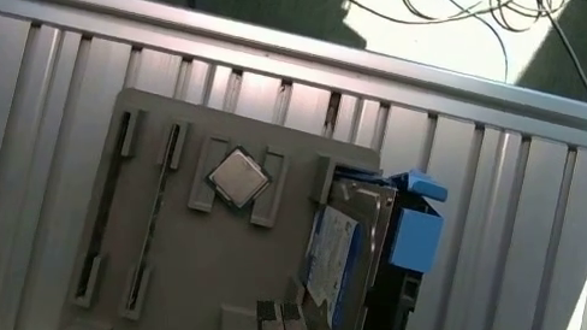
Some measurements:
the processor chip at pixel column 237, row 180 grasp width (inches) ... 1.4
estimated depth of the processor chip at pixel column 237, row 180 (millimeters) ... 351
